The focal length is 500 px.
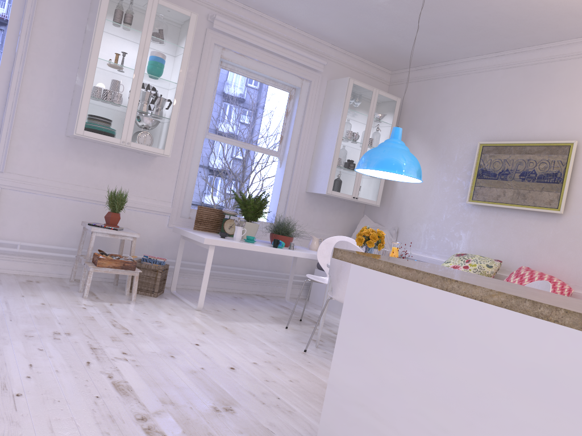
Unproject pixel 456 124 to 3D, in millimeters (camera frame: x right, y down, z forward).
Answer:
(1770, -1008, 5402)

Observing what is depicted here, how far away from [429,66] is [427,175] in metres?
1.26

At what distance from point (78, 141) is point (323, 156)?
2552 mm

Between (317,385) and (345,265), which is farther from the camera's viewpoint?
(345,265)

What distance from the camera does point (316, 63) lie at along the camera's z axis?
5.63m

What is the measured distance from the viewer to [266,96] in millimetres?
5592

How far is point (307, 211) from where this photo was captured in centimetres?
589

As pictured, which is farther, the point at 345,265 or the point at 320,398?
the point at 345,265

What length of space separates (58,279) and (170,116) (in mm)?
1726

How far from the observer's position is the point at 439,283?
5.58 ft

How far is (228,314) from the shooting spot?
14.2 ft

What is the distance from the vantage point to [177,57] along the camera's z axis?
445cm

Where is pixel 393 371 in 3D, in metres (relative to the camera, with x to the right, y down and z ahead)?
(0.37, 0.55, 1.80)

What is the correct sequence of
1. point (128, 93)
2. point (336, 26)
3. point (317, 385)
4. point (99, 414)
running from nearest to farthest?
1. point (99, 414)
2. point (317, 385)
3. point (128, 93)
4. point (336, 26)

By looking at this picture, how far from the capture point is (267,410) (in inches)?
95.2

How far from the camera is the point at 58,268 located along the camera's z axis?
4471 mm

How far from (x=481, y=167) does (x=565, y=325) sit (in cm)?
389

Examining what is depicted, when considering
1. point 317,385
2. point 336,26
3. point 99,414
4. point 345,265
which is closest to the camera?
point 99,414

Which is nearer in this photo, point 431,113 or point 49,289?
point 49,289

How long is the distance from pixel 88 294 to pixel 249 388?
1.96m

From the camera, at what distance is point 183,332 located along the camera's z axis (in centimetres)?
347

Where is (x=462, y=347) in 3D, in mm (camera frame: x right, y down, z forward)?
(542, 409, 1588)

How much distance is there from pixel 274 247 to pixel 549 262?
2.39 m
